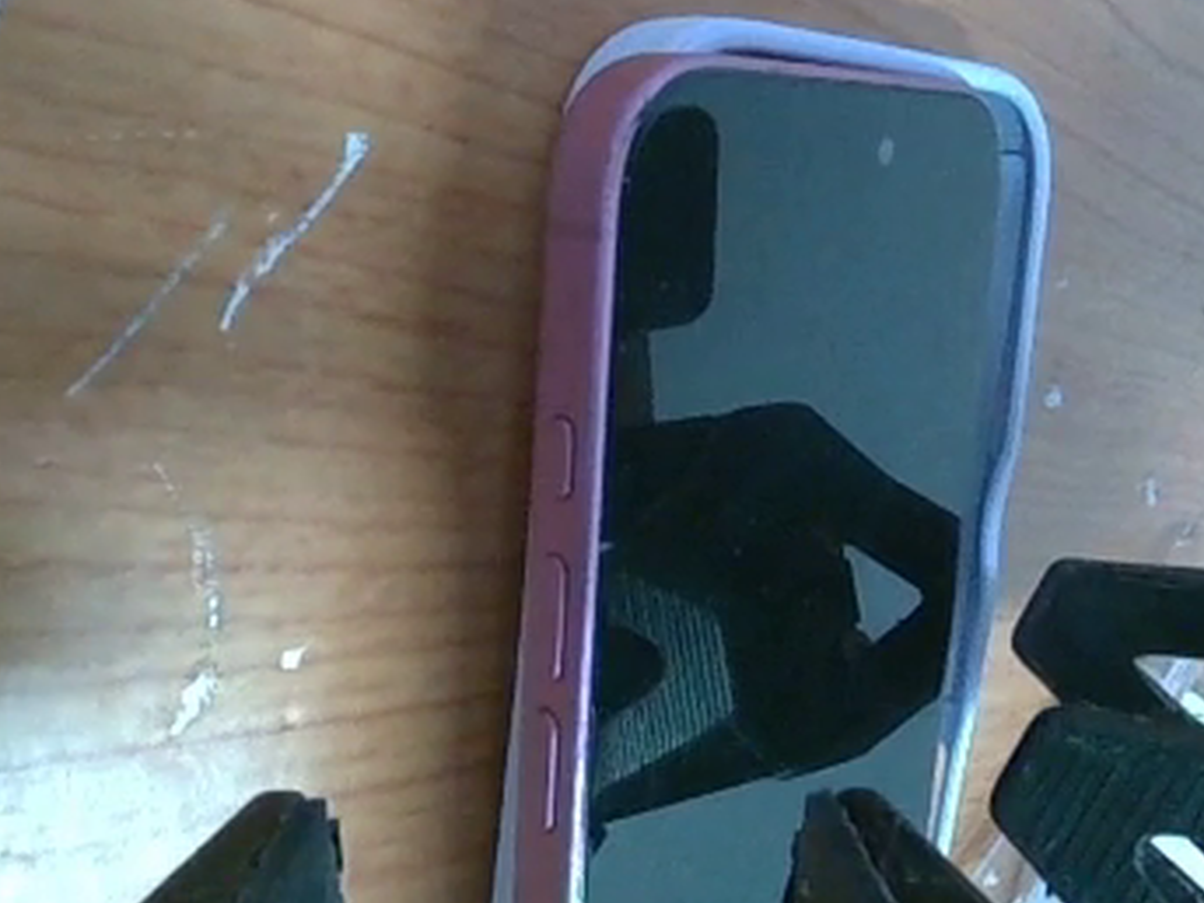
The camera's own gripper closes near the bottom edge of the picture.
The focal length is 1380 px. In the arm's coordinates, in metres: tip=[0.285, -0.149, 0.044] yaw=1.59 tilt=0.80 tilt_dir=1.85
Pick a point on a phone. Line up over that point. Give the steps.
Phone: pixel (796, 215)
Spot straight below the gripper: (269, 699)
Offset right in the image ~ 0.050 m
Offset up in the image ~ 0.040 m
Image right, in the arm's axes = (cos(yaw), sin(yaw)) = (cos(1.59), sin(1.59)) = (-0.019, 1.000)
Image up, in the arm's axes = (-sin(yaw), cos(yaw)) = (-1.000, -0.019)
Move = offset right * image right + offset up * image up = 0.050 * (-0.019, 1.000) + 0.040 * (-1.000, -0.019) = (-0.041, 0.049) m
Goal = tip + move = (0.285, -0.149) + (-0.041, 0.049) = (0.244, -0.100) m
Distance to move = sqrt((-0.041)**2 + 0.049**2) = 0.064 m
Lined up to begin with (within 0.02 m)? 0.064 >= 0.02, so no
